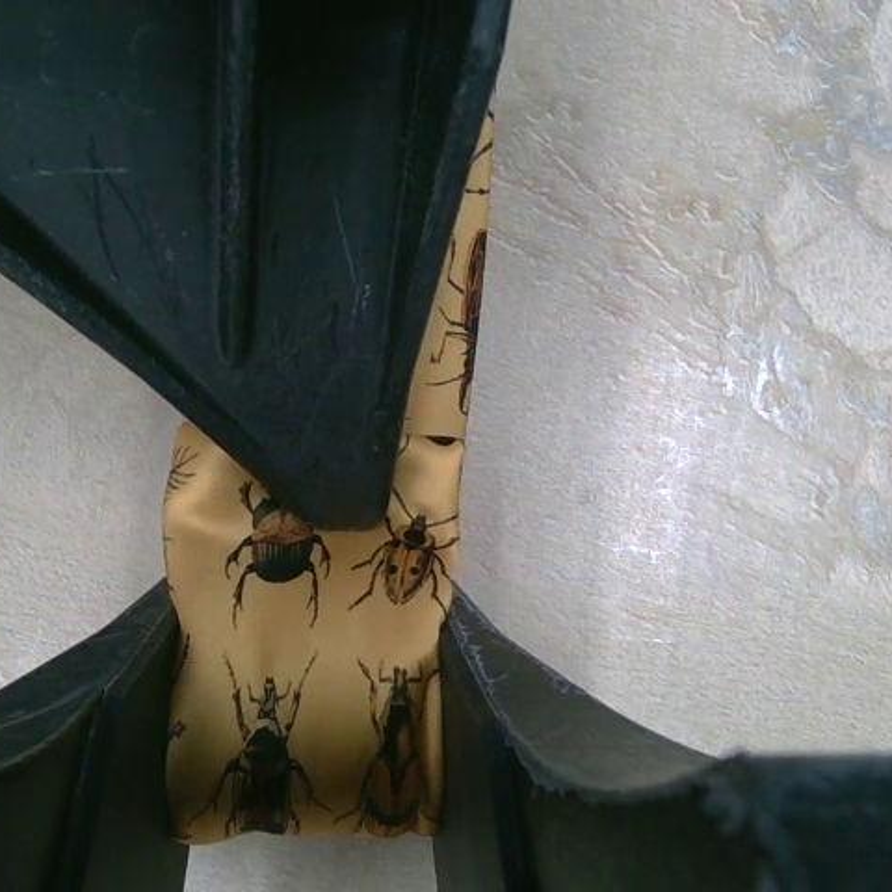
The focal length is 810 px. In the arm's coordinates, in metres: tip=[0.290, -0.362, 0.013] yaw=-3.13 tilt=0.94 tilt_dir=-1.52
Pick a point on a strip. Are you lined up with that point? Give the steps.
Strip: at (303, 757)
Going straight down, the gripper lands at: (316, 581)
Error right in the picture ≈ 0.002 m
Error up in the picture ≈ -0.021 m
Picture right, in the arm's axes = (cos(yaw), sin(yaw)) = (cos(-3.13), sin(-3.13)) = (-1.000, -0.012)
Picture up, in the arm's axes = (-sin(yaw), cos(yaw)) = (0.012, -1.000)
Move = error right × picture right + error up × picture up = 0.002 × (-1.000, -0.012) + (-0.021) × (0.012, -1.000) = (-0.002, 0.021) m
Goal = tip + move = (0.290, -0.362) + (-0.002, 0.021) = (0.288, -0.341) m
Length of the move = √((-0.002)² + 0.021²) = 0.021 m
Lined up (within 0.02 m)? 0.021 ≥ 0.02, so no
